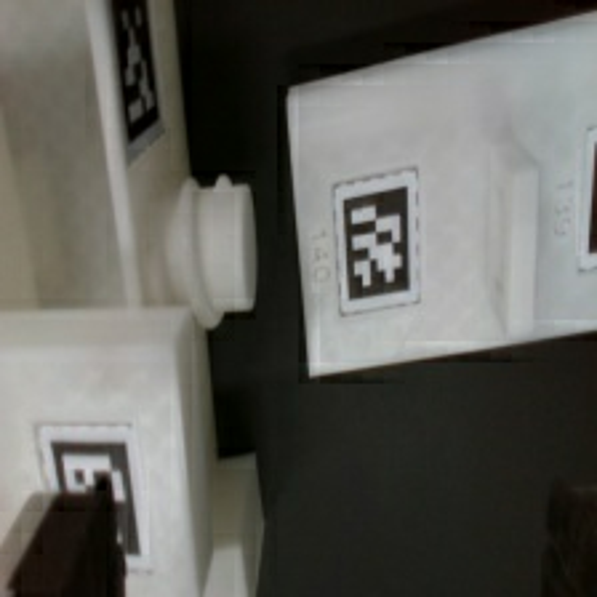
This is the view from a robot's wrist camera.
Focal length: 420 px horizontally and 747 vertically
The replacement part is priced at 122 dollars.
[request] How much distance separates the camera from the surface at (105,339) (metres)?
[reply] 0.099
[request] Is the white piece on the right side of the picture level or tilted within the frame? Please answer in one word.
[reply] Tilted
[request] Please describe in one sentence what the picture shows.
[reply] The picture shows several white pieces bearing black-and-white printed markers against a dark background, with a white protrusion on the left and dark objects at the lower edges.
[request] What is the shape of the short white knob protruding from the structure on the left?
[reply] Round, like a short cylinder
[request] Compute the norm of the vector from the short white round knob at (209,246) to the white tagged panel at (427,235). Give it in metres.
[reply] 0.068
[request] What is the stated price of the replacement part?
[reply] 122 dollars
[request] If I'm looking through this camera, how far away is the white tagged panel at (427,235) (metres)?
[reply] 0.133
